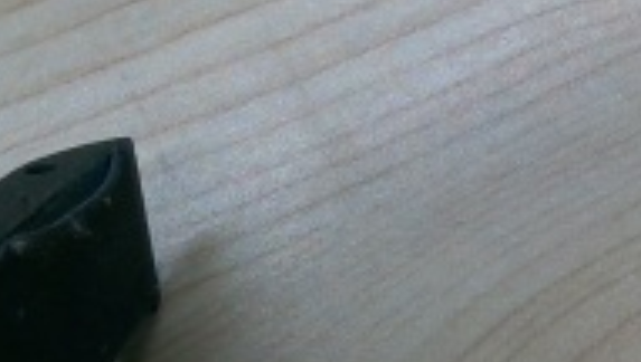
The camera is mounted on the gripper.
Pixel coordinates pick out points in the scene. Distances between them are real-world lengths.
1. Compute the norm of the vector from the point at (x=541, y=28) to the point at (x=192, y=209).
Estimated: 0.057 m.
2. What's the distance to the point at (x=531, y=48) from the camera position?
About 0.106 m.
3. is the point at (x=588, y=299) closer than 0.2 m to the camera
yep
